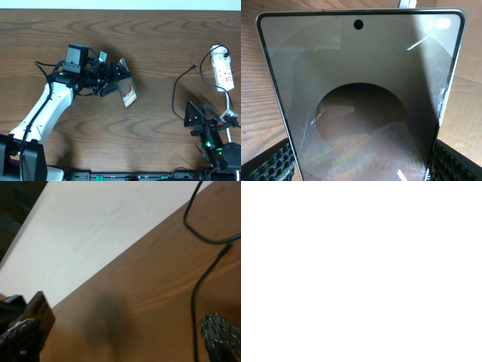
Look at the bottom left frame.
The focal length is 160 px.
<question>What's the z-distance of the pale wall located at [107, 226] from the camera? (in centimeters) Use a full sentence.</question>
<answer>The pale wall located at [107, 226] sits 61.0 centimeters from the camera.</answer>
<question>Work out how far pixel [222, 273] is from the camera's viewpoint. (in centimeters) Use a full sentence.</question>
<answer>Pixel [222, 273] lies at roughly 27.0 centimeters from the camera.</answer>
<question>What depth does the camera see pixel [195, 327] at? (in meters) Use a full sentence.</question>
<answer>The camera is separated from pixel [195, 327] by 0.249 meters.</answer>
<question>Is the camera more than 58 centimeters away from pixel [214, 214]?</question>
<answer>Nope</answer>
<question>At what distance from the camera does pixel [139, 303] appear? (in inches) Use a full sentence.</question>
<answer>Along the camera's viewing axis, pixel [139, 303] is 15.1 inches out.</answer>
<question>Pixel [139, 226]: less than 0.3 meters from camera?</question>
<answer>Nope</answer>
